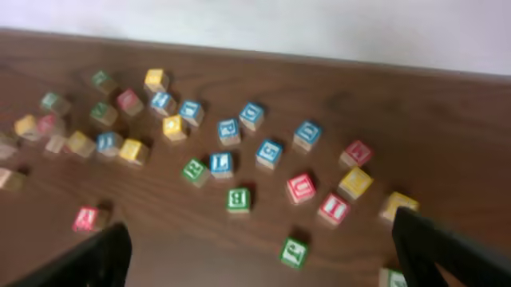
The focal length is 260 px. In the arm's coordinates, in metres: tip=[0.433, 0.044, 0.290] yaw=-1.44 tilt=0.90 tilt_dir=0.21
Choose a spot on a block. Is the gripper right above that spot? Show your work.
Block: pixel (293, 253)
Spot straight below the gripper: (275, 263)
Offset right in the picture ≈ 0.024 m
Offset up in the picture ≈ 0.010 m
Picture right, in the arm's axes = (cos(yaw), sin(yaw)) = (cos(-1.44), sin(-1.44)) = (0.130, -0.991)
Picture up, in the arm's axes = (-sin(yaw), cos(yaw)) = (0.991, 0.130)
Move = offset right · picture right + offset up · picture up = 0.024 · (0.130, -0.991) + 0.010 · (0.991, 0.130) = (0.013, -0.022) m
New position = tip + move = (0.433, 0.044) + (0.013, -0.022) = (0.446, 0.022) m
Length of the move = √(0.013² + (-0.022)²) = 0.026 m
Lined up (within 0.02 m)? 0.026 ≥ 0.02, so no
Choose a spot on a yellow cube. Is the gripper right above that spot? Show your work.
Yellow cube: pixel (355, 182)
Spot straight below the gripper: (275, 263)
Offset right in the picture ≈ 0.114 m
Offset up in the picture ≈ 0.099 m
Picture right, in the arm's axes = (cos(yaw), sin(yaw)) = (cos(-1.44), sin(-1.44)) = (0.130, -0.991)
Picture up, in the arm's axes = (-sin(yaw), cos(yaw)) = (0.991, 0.130)
Move = offset right · picture right + offset up · picture up = 0.114 · (0.130, -0.991) + 0.099 · (0.991, 0.130) = (0.113, -0.100) m
New position = tip + move = (0.433, 0.044) + (0.113, -0.100) = (0.546, -0.056) m
Length of the move = √(0.113² + (-0.100)²) = 0.151 m
Lined up (within 0.02 m)? 0.151 ≥ 0.02, so no
